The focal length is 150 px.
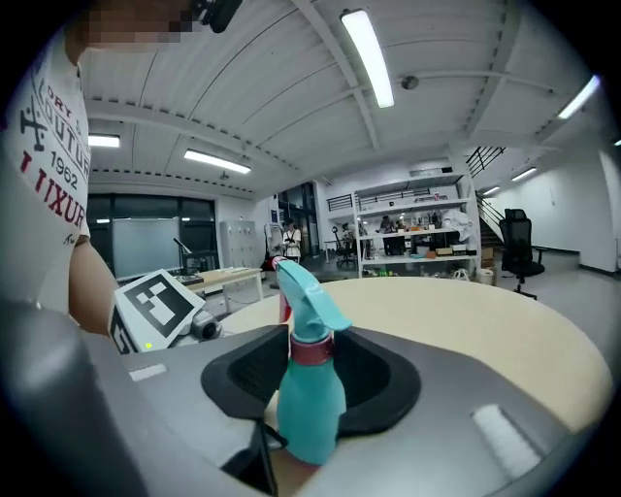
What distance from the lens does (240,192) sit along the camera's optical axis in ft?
12.992

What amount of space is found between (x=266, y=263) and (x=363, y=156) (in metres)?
3.956

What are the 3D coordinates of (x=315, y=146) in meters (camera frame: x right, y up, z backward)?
(0.092, 2.086, -2.492)

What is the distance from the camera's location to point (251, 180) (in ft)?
11.520

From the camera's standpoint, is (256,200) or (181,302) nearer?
(181,302)

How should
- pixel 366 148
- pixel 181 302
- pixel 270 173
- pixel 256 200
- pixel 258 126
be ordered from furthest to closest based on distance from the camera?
1. pixel 256 200
2. pixel 270 173
3. pixel 366 148
4. pixel 258 126
5. pixel 181 302

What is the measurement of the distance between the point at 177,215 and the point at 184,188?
0.689 m

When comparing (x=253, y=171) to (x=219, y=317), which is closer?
(x=219, y=317)

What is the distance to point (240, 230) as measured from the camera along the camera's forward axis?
3.590 meters

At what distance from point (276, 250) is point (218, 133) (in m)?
3.738

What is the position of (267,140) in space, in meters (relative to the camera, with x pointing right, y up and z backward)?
(-0.767, 1.973, -2.143)

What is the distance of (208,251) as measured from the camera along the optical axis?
3560 mm

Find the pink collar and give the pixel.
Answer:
(312, 350)

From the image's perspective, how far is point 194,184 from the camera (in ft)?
9.408

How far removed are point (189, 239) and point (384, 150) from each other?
16.172 ft

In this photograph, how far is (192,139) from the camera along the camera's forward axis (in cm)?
160.2

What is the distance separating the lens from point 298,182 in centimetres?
355.5

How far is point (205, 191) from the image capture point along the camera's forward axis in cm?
312.7
